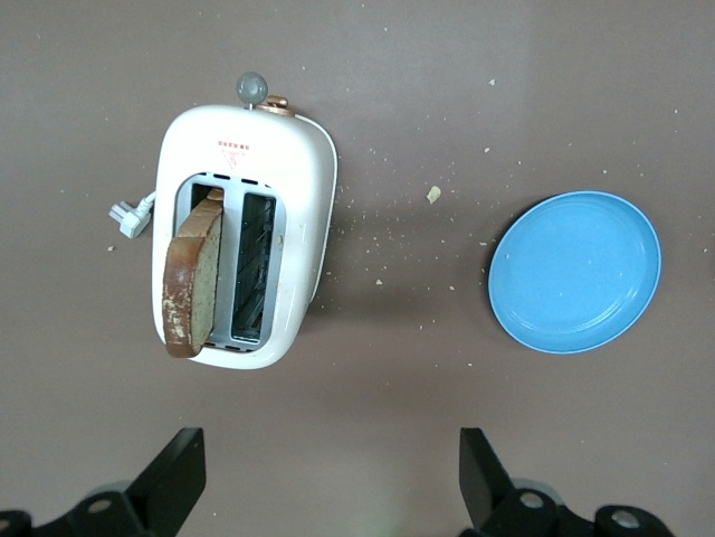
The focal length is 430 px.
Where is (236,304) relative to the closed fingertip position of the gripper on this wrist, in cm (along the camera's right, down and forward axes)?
(-9.8, -3.5, 21.2)

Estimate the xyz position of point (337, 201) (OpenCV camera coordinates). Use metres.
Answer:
(-0.027, -0.082, 0.500)

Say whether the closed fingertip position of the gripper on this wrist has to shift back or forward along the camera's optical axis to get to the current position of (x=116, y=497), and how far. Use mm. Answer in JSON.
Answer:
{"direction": "back", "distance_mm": 55}

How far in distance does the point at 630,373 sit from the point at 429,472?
0.995 feet

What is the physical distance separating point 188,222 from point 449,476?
513 mm

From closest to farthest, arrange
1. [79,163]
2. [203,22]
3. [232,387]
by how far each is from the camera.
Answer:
[203,22]
[79,163]
[232,387]

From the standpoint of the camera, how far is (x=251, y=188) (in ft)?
1.106

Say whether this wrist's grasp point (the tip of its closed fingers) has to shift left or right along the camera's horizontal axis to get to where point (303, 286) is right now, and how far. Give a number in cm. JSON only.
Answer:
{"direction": "left", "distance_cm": 3.9}

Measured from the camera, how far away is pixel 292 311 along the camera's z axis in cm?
37.1

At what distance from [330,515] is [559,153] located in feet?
1.922

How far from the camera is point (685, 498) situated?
2.046 ft

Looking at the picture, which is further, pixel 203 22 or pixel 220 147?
pixel 203 22

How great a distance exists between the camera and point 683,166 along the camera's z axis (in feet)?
1.581

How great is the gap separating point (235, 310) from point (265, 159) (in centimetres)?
13.2

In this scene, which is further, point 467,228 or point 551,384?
point 551,384

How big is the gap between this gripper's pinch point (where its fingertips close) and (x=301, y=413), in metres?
0.449

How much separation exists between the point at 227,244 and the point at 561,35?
0.397 meters

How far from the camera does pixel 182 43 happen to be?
0.451 m

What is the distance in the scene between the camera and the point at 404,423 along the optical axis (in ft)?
1.939

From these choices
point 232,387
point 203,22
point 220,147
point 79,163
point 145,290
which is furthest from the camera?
point 232,387

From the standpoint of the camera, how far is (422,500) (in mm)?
632

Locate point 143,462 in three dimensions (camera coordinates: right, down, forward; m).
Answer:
(-0.313, 0.272, 0.618)

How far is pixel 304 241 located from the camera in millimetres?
351

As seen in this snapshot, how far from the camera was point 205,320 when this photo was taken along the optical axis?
0.339 metres

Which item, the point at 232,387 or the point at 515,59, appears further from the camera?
the point at 232,387

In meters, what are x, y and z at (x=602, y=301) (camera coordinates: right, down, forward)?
(0.296, 0.034, 0.527)

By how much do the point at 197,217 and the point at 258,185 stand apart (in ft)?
0.172
